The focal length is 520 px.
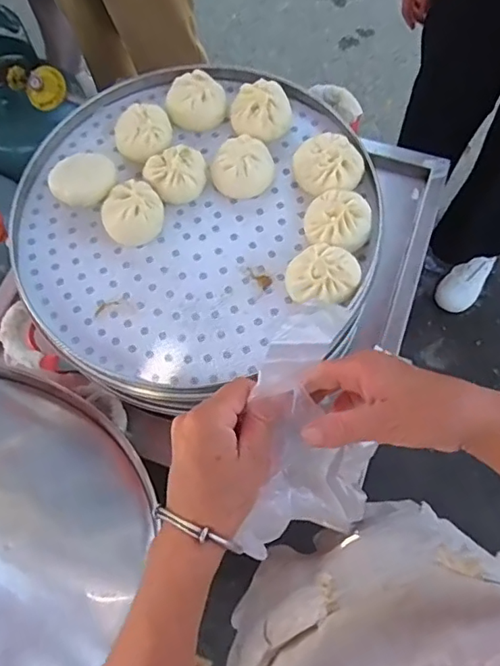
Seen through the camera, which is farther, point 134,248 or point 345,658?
point 134,248

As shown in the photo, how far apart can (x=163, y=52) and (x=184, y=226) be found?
77.1 cm

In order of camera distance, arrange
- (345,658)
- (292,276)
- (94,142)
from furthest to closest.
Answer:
(94,142), (292,276), (345,658)

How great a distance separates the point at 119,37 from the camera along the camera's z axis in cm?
123.2

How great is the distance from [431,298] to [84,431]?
1152 mm

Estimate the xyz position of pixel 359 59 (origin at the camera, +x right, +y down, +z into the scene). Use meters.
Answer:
(0.376, -0.942, 1.808)

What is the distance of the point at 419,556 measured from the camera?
57.2 centimetres

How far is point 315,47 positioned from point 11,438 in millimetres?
1680

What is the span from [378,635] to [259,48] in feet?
6.342

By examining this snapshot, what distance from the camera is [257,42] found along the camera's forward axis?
187.0 cm

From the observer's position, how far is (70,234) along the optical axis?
693 millimetres

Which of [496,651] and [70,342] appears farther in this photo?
[70,342]

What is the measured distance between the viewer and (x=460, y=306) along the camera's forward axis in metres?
1.511

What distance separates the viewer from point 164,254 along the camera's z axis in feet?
2.216

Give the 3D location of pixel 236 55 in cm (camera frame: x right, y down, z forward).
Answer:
(-4.8, -100.4, 189.5)

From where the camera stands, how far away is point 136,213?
650mm

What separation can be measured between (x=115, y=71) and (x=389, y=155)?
2.694 ft

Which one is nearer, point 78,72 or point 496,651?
point 496,651

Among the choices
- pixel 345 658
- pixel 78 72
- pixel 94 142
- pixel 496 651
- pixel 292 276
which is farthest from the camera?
pixel 78 72

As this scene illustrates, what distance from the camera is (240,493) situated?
345 millimetres

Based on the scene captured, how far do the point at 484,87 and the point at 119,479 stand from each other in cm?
92.5

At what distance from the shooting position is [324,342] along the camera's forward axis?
1.158ft

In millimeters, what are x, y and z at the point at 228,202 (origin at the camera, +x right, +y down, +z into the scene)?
(-28, -173, 699)
